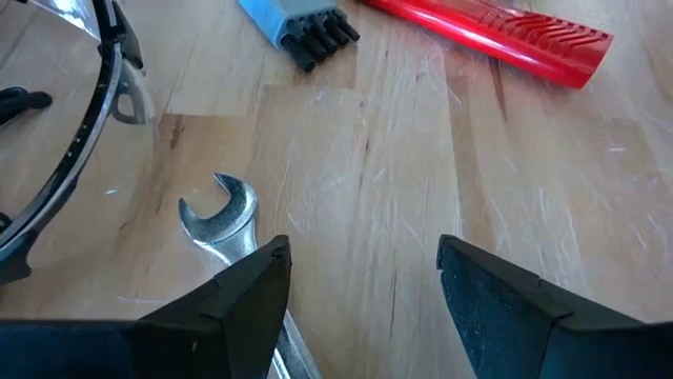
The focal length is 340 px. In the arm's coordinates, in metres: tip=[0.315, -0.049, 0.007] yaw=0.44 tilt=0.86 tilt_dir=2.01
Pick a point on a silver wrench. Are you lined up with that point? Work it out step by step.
Silver wrench: at (227, 215)
Spot straight below the gripper: (367, 266)
Gap right in the picture ≈ -0.052 m
Gap up in the picture ≈ 0.019 m
Picture right, in the arm's axes = (cos(yaw), sin(yaw)) = (cos(0.44), sin(0.44)) = (0.905, 0.426)
Picture up, in the arm's axes = (-sin(yaw), cos(yaw)) = (-0.426, 0.905)
Move = gap right * picture right + gap up * picture up = -0.052 * (0.905, 0.426) + 0.019 * (-0.426, 0.905) = (-0.055, -0.005) m
Goal = tip + move = (0.315, -0.049) + (-0.055, -0.005) = (0.260, -0.054) m
Length of the move = sqrt((-0.055)^2 + (-0.005)^2) = 0.055 m
Lined up (within 0.02 m)? 0.055 >= 0.02, so no
